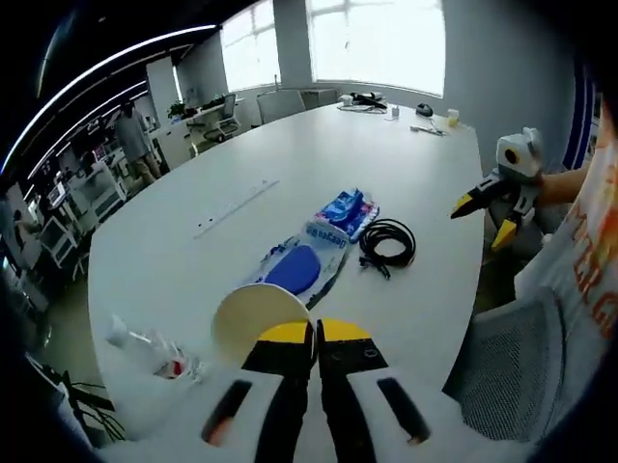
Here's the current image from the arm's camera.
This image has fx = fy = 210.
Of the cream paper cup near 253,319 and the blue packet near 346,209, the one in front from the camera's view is the cream paper cup.
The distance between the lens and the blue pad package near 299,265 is 35.0 centimetres.
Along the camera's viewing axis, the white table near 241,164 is 69.4 centimetres out.
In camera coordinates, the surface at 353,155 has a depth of 68.1 centimetres.
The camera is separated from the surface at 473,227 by 39.5 centimetres.
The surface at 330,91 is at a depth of 210.7 centimetres.
